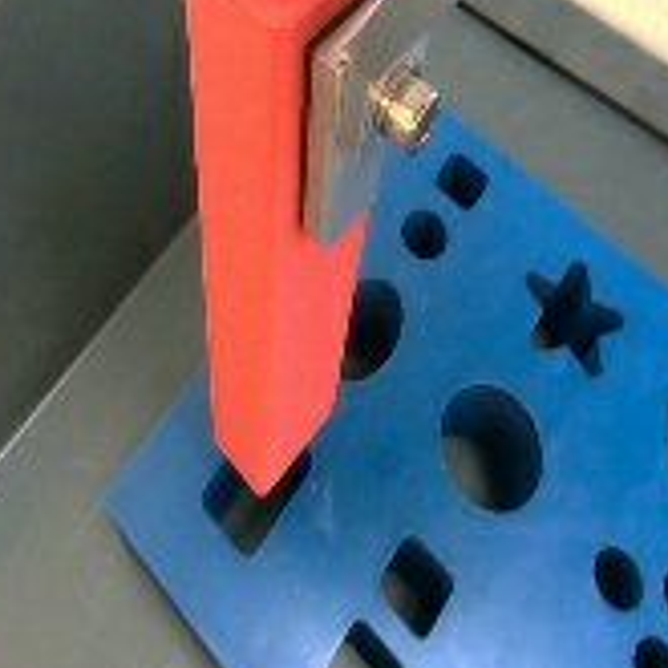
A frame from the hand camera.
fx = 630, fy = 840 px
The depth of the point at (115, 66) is 28.7 cm.
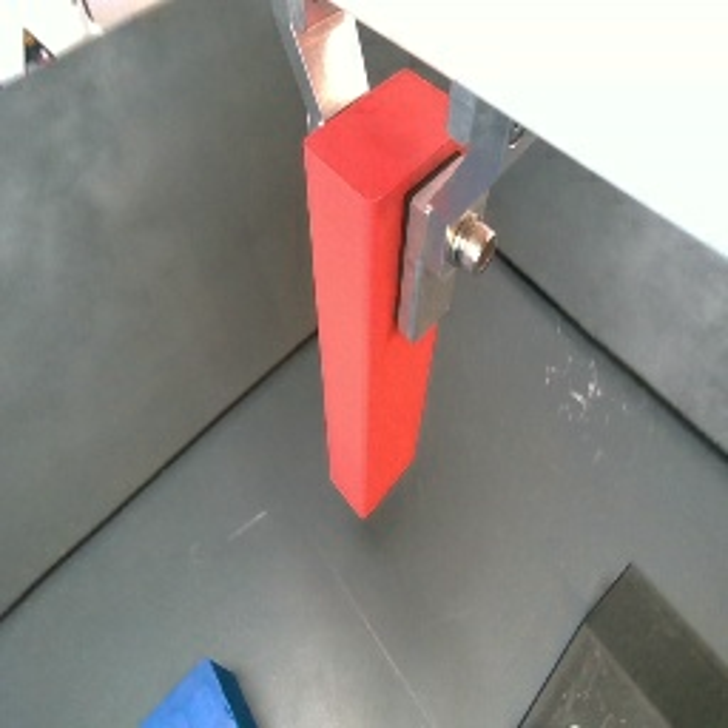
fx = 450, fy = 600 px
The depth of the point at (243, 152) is 33.4 cm.
